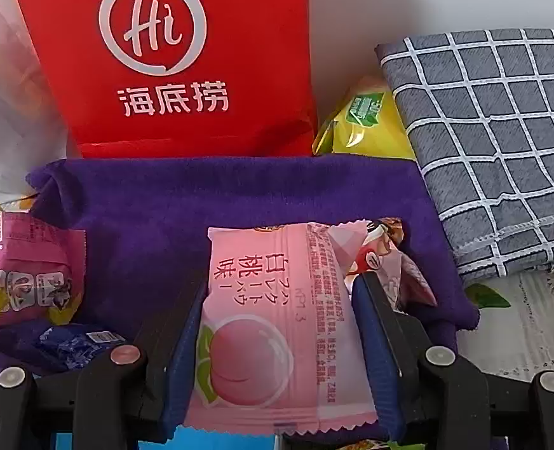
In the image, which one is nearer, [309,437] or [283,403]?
[283,403]

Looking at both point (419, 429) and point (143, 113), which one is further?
point (143, 113)

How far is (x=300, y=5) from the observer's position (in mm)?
235

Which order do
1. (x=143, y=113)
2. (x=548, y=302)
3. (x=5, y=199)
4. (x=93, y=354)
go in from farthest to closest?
(x=5, y=199) > (x=143, y=113) > (x=548, y=302) > (x=93, y=354)

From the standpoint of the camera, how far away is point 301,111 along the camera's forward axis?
30.0 centimetres

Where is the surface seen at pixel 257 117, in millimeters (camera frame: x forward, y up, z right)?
(301, 84, -15)

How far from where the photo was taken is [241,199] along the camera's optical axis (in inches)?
12.89

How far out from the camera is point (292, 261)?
0.111 metres

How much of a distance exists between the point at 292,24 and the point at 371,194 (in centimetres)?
14.1

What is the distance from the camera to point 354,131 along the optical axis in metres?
0.317

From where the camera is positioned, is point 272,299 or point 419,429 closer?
point 419,429

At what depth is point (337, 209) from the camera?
0.997 feet

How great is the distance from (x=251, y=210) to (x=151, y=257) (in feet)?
0.295

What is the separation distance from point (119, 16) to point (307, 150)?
18.8cm

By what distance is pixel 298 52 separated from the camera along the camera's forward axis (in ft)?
0.857

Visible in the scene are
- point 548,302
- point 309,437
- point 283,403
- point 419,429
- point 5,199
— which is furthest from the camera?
point 5,199

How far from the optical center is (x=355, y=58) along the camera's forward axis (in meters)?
0.366

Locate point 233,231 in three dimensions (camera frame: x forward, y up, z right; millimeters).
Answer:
(121, -2, -13)

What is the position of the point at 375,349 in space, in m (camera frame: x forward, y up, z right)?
(0.089, -0.030, 0.023)

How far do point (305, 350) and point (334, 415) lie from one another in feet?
0.063

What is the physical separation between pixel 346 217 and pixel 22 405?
0.262 m

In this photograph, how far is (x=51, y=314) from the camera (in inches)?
9.56

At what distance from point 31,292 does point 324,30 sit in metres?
0.343
